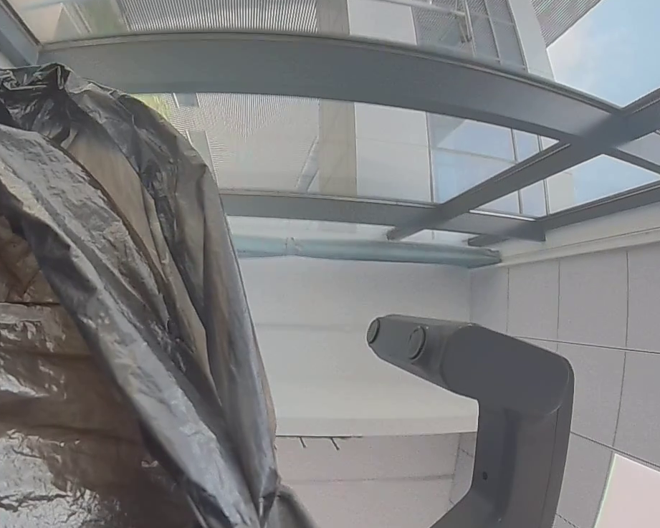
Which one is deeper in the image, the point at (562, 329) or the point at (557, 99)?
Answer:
The point at (562, 329).
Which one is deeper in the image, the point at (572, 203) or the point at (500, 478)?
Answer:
The point at (572, 203).
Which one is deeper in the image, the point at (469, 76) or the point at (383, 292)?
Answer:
The point at (383, 292).
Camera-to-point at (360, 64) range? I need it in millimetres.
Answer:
777mm.
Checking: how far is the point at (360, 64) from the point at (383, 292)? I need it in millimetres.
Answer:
1883mm.
